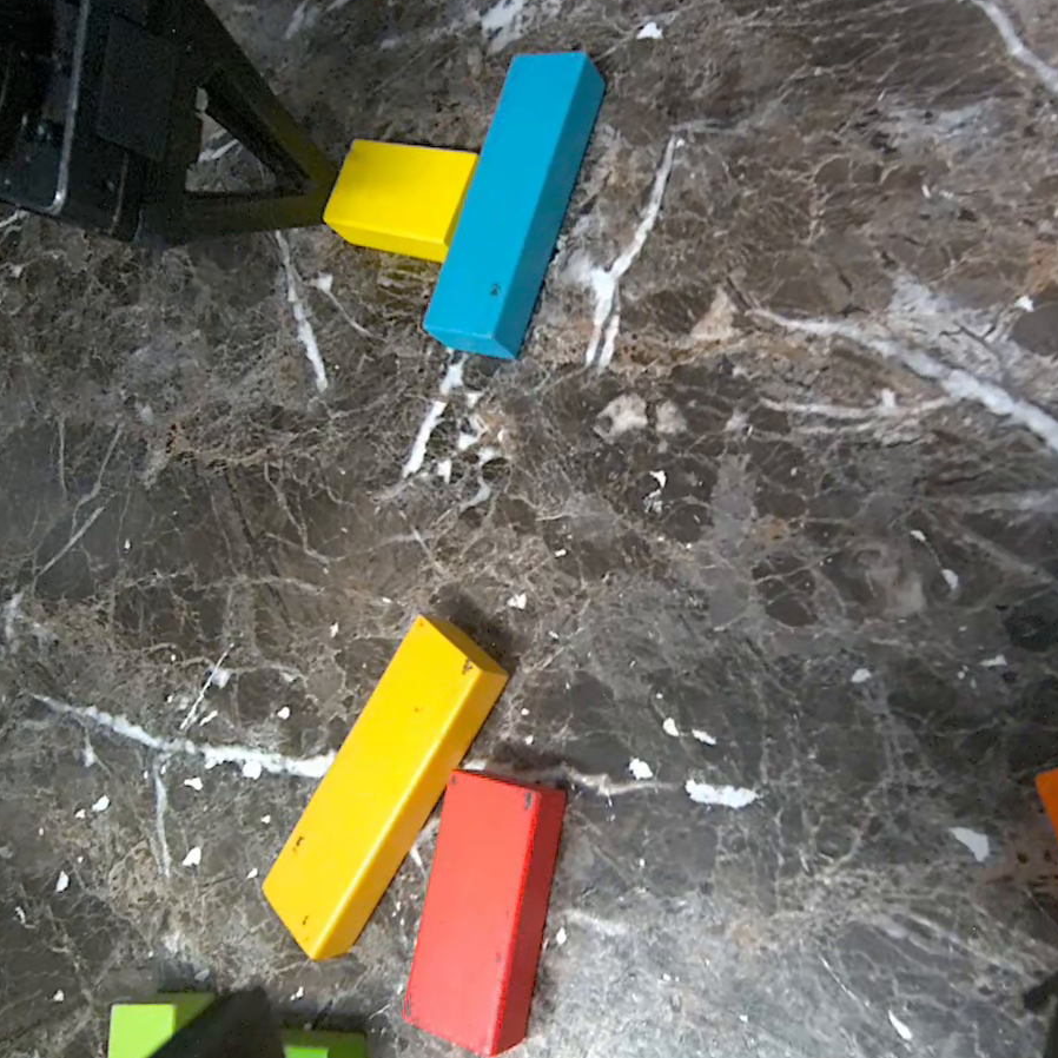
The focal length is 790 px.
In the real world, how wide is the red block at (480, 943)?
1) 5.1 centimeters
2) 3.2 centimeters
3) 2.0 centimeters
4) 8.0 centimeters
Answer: 2)
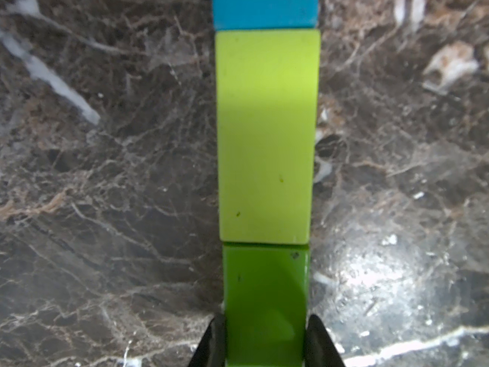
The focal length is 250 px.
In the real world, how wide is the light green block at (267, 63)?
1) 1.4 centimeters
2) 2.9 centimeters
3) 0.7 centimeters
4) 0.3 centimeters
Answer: 2)
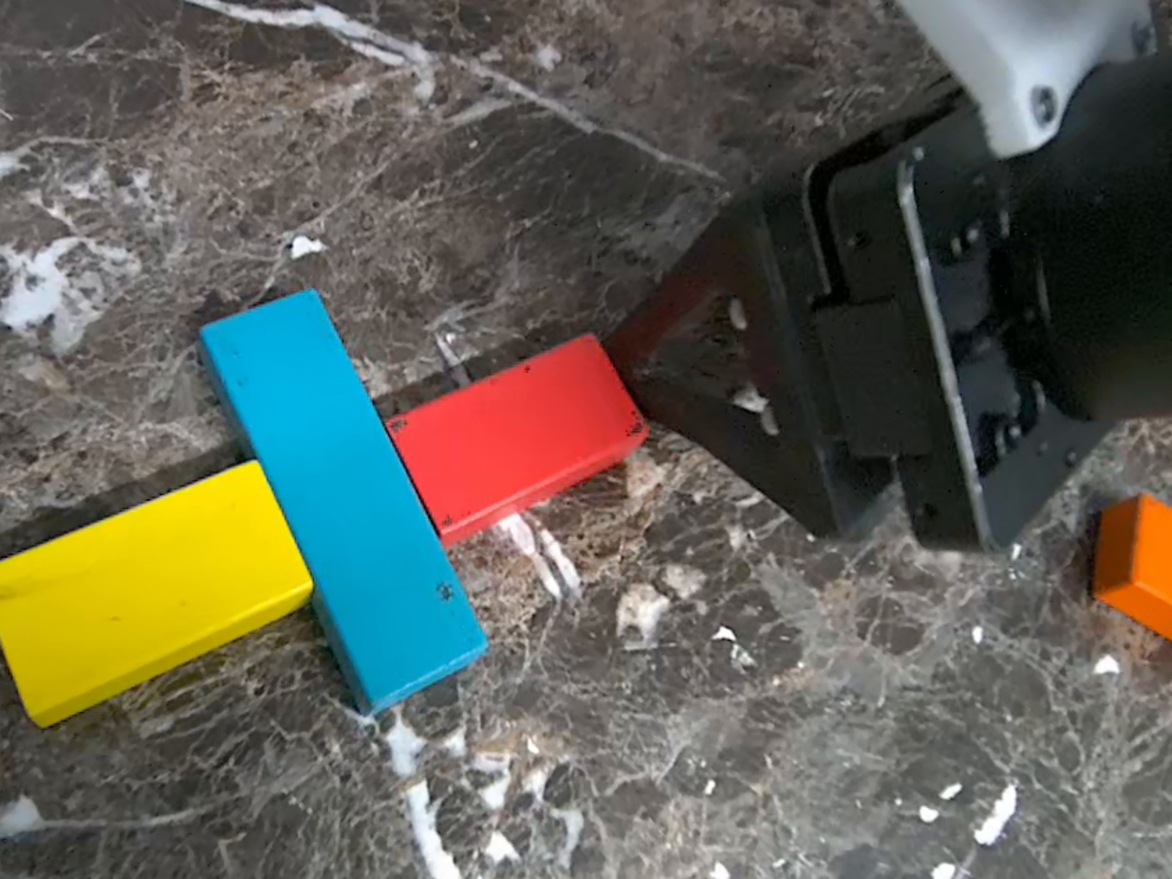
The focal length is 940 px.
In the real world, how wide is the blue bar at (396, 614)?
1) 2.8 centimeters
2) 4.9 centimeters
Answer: 1)
